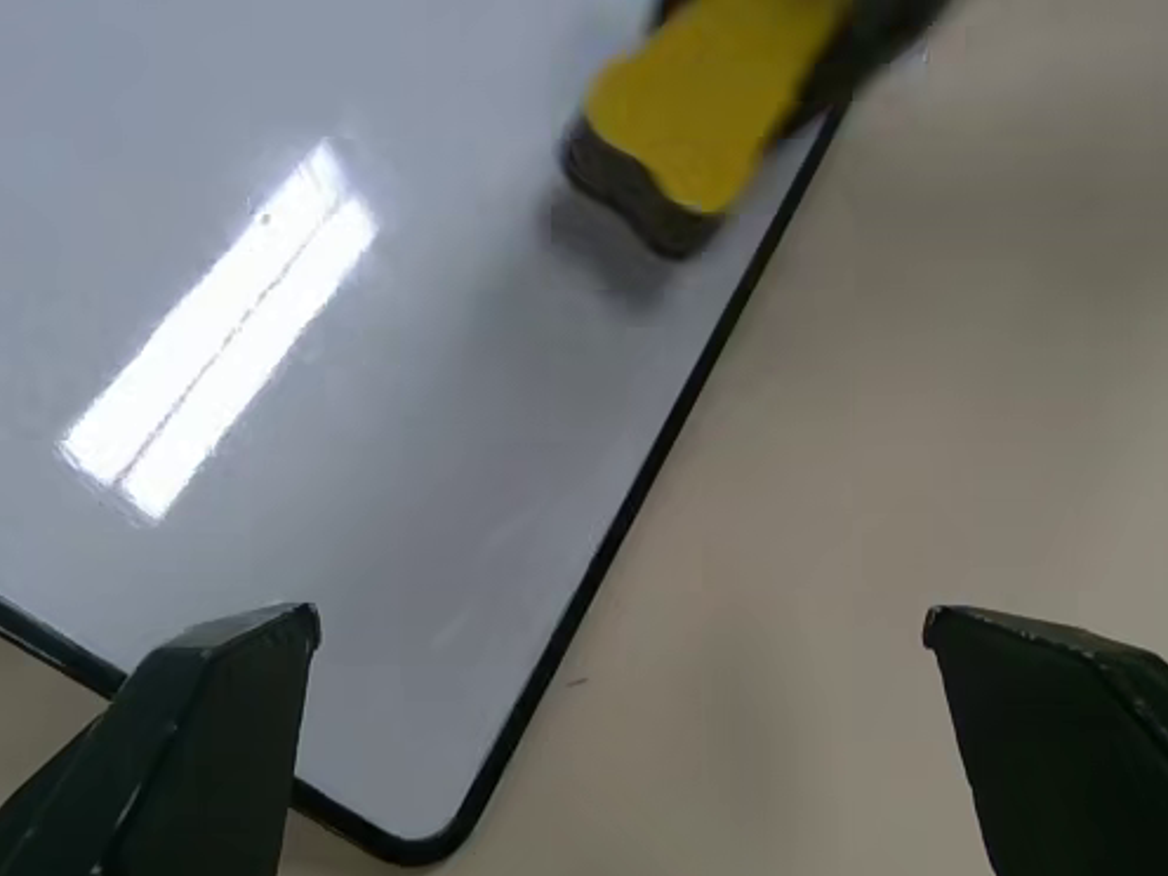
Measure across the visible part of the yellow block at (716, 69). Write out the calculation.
Real size ≈ 2.8 cm
Edge pixels: (653, 33), (788, 111)
Size in the image = √((788 - 653)² + (111 - 33)²) = 156 px
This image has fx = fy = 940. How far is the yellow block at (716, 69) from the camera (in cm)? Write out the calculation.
Depth = focal length × real size / size in the image = 940 × 2.8 / 156 = 16.9 cm
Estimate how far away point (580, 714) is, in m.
0.190
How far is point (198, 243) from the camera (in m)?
0.173
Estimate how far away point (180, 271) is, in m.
0.170
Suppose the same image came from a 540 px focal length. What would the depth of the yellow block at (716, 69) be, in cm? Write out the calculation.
Depth = focal length × real size / size in the image = 540 × 2.8 / 156 = 9.7 cm
